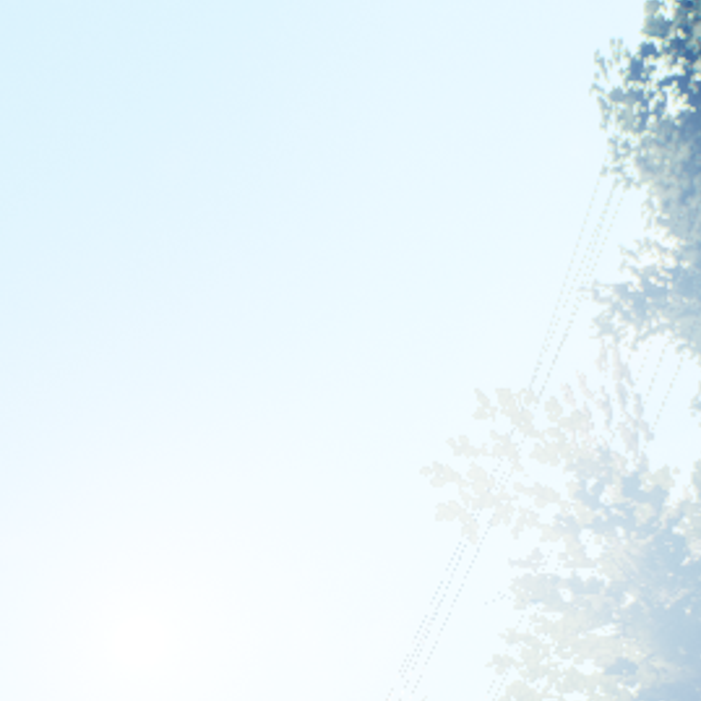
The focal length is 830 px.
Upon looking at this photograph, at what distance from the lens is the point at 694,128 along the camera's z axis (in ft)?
151

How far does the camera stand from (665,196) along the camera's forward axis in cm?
5208

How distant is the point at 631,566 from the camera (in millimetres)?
2526

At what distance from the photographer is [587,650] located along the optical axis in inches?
95.6

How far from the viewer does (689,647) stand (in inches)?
93.2

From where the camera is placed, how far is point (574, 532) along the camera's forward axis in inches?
101

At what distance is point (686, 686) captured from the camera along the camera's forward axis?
7.32 feet

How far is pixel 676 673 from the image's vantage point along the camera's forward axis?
7.53 feet
